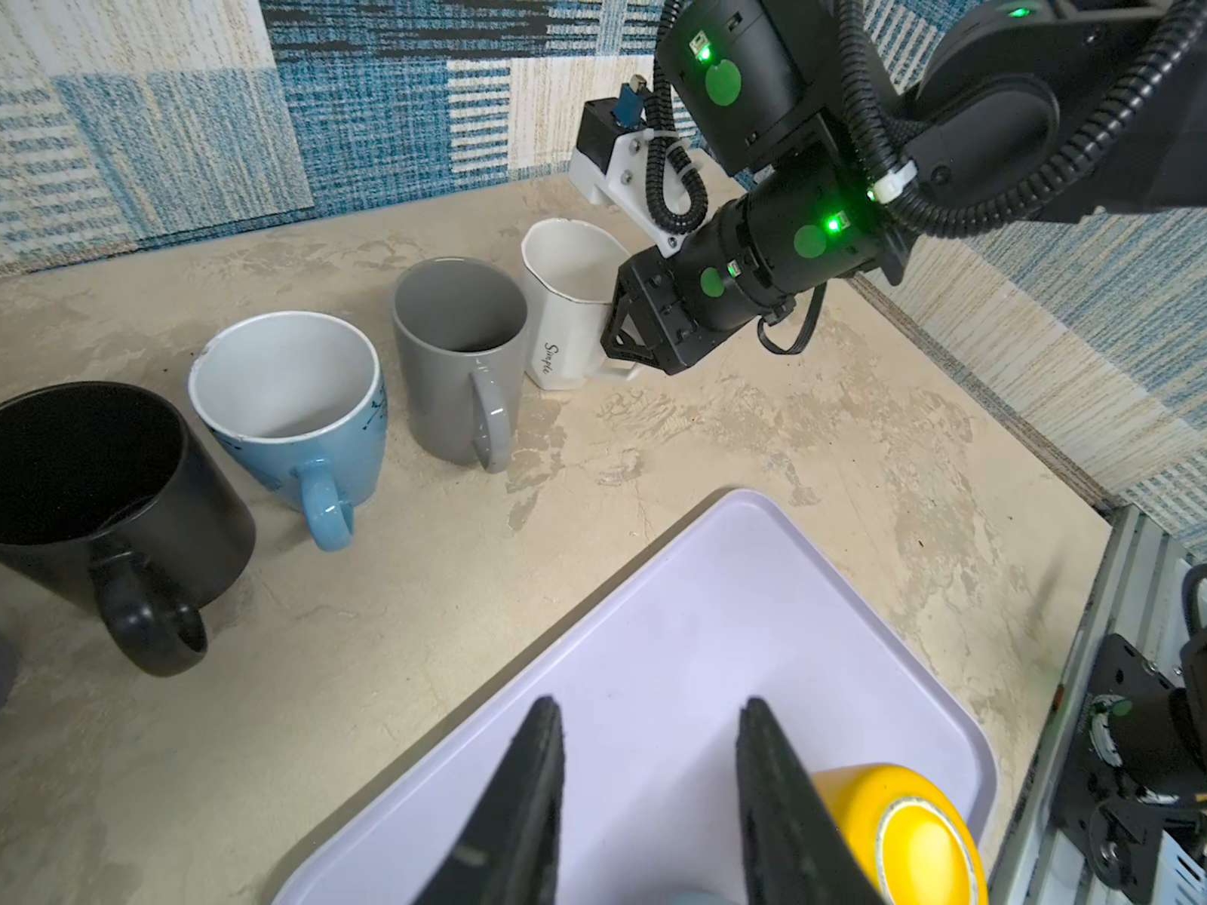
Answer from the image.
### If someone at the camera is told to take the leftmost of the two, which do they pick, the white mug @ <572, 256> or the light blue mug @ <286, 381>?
the light blue mug

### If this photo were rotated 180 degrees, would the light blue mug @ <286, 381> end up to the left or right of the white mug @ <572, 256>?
right

